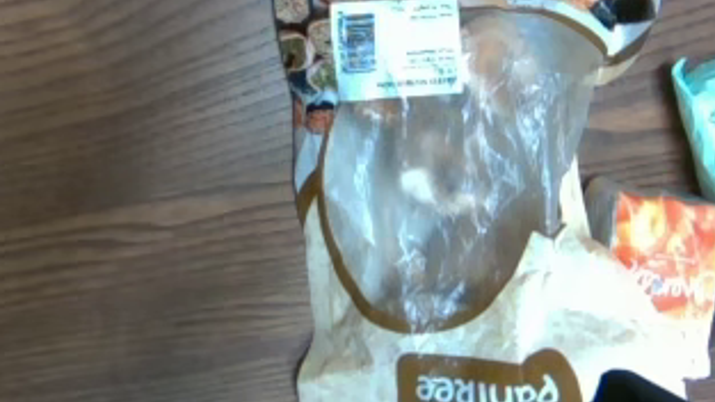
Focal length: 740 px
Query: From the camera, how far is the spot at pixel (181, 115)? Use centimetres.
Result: 31.2
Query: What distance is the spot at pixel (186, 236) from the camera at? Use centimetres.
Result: 32.1
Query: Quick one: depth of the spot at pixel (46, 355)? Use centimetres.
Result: 32.0
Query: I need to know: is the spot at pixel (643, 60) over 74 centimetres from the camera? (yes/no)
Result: No
